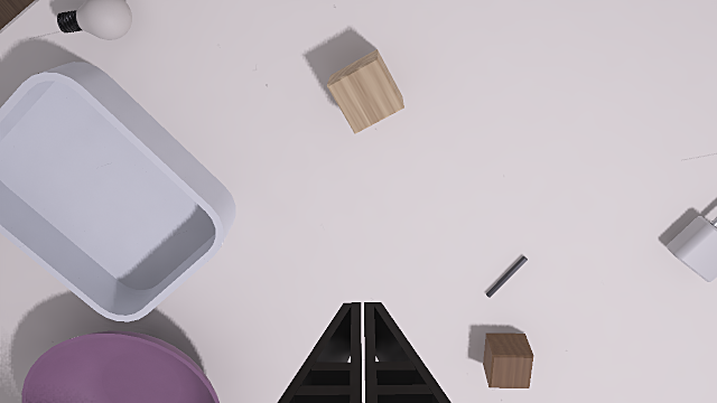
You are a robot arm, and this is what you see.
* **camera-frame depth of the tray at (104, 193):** 0.405 metres
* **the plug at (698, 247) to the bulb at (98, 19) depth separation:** 0.052 metres
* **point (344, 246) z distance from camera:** 0.419 metres
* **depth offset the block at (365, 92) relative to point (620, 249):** -0.070 metres
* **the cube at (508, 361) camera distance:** 0.417 metres
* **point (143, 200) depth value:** 0.406 metres
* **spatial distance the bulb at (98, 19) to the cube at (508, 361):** 0.338 metres
